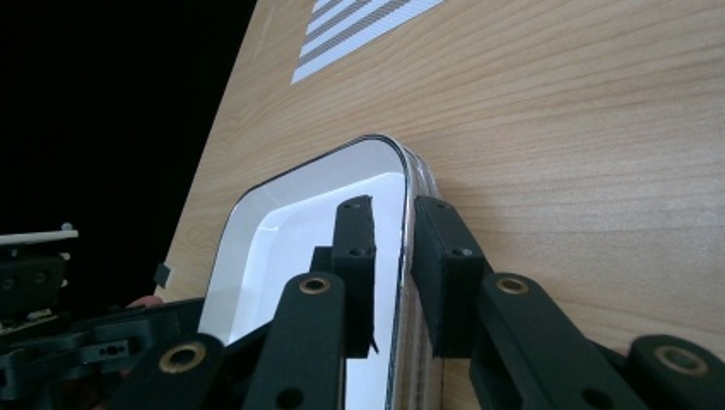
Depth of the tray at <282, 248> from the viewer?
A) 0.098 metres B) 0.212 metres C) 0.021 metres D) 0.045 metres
B
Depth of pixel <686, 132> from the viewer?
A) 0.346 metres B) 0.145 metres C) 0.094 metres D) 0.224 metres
C
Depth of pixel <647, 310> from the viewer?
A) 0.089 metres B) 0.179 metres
A
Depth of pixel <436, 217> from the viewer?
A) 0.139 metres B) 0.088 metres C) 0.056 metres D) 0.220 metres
B
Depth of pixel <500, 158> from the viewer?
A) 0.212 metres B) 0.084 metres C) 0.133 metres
C
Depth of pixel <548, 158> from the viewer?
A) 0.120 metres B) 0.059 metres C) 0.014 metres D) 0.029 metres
A
